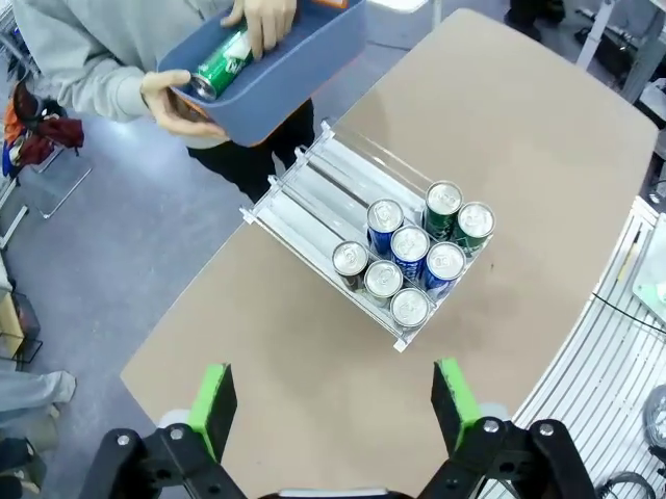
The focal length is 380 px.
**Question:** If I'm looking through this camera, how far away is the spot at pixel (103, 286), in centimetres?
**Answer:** The camera is 174.3 cm from the spot at pixel (103, 286).

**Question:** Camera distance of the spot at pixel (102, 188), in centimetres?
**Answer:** 195.1 cm.

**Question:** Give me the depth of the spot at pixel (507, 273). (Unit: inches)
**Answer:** The depth is 23.4 in.

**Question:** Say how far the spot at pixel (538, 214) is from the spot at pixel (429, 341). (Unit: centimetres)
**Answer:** Straight line: 30.7 cm.

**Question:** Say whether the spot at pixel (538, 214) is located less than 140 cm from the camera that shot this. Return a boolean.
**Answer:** true

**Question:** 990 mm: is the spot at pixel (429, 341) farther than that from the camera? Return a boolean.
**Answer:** false

